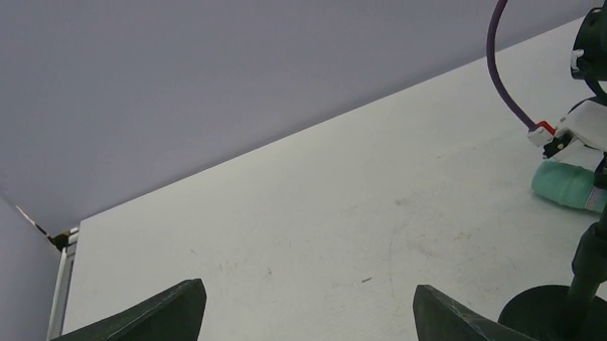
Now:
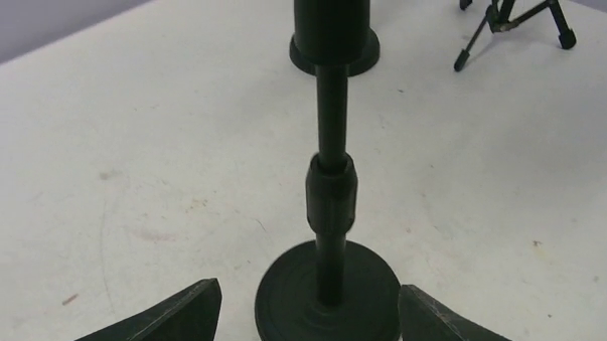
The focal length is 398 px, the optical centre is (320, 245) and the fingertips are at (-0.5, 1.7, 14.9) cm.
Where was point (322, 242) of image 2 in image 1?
[578, 285]
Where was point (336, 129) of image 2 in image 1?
out of view
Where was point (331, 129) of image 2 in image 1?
out of view
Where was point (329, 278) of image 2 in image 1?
[573, 313]
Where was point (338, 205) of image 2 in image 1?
[603, 261]
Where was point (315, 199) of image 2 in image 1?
[585, 253]
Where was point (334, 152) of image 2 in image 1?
out of view
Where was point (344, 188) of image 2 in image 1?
out of view
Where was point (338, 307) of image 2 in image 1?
[573, 340]
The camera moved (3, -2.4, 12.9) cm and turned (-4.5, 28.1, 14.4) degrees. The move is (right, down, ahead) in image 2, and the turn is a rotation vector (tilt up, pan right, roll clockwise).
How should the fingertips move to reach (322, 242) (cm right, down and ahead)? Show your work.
Same point in image 1: (578, 285)
Lens distortion: small, but there's too little parallax to triangulate reliably
Depth ≈ 21.5 cm
Right of the camera = (x - centre x) · depth / focal length = (322 - 320) · 21.5 / 398 = 0.1 cm
Down from the camera = (y - centre y) · depth / focal length = (242 - 245) · 21.5 / 398 = -0.2 cm
From the fingertips = (right, down, depth) - fingertips = (0.1, -0.2, 21.5) - (-0.5, 1.7, 14.9) = (0.6, -1.9, 6.6) cm
Is that point where the fingertips would close? no
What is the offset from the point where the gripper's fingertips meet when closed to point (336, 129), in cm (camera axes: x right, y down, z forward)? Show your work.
Same point in image 1: out of view, so can't triangulate
Depth ≈ 15.3 cm
Right of the camera = (x - centre x) · depth / focal length = (336 - 320) · 15.3 / 398 = 0.6 cm
Down from the camera = (y - centre y) · depth / focal length = (129 - 245) · 15.3 / 398 = -4.5 cm
From the fingertips = (right, down, depth) - fingertips = (0.6, -4.5, 15.3) - (-0.5, 1.7, 14.9) = (1.1, -6.2, 0.4) cm
Is that point where the fingertips would close? no
